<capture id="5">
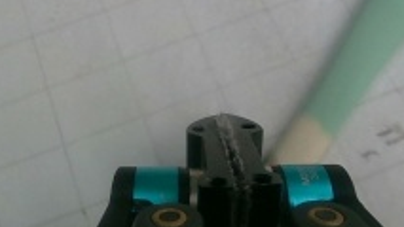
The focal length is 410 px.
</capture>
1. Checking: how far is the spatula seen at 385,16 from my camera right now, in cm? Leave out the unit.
13.2
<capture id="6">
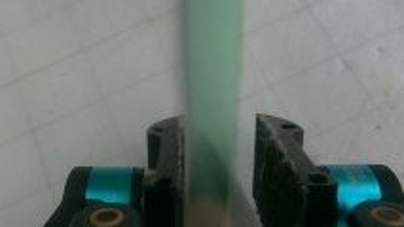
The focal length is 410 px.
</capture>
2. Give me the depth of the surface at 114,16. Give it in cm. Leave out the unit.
14.2
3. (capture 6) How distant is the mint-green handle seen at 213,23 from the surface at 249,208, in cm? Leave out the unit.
6.5
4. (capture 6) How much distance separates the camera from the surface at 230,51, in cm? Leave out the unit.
13.2
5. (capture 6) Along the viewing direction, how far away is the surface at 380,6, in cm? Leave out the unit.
13.3
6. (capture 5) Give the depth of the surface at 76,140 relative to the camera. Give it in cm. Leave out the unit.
11.8
